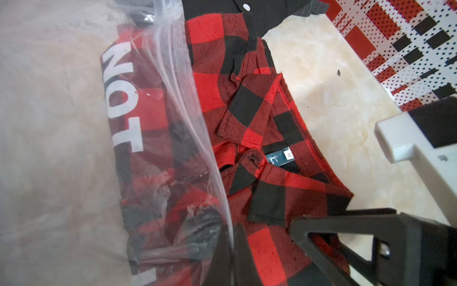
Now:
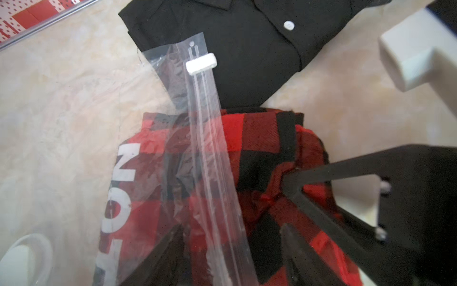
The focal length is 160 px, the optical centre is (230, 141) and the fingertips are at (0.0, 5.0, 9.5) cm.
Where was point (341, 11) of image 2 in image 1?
[280, 9]
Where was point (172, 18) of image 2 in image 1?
out of view
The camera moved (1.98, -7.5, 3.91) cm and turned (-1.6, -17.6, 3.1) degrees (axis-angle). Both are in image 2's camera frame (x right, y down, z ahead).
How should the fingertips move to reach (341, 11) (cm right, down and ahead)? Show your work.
Same point in image 1: (280, 9)
Lens distortion: small, but non-square pixels can throw off triangulation
Estimated depth ~ 17.0 cm
Right of the camera ~ 11.9 cm
Down from the camera ~ -13.0 cm
From the fingertips = (right, down, depth) - fingertips = (11.9, -13.0, 17.0) - (0.0, 5.0, 9.5) = (11.9, -18.0, 7.5) cm
Between the fingers? no
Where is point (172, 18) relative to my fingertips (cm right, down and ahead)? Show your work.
Same point in image 1: out of view, so can't triangulate
Estimated depth ~ 19.7 cm
Right of the camera ~ -7.2 cm
Down from the camera ~ -14.2 cm
From the fingertips = (right, down, depth) - fingertips = (-7.2, -14.2, 19.7) - (0.0, 5.0, 9.5) = (-7.2, -19.2, 10.2) cm
Between the fingers? no
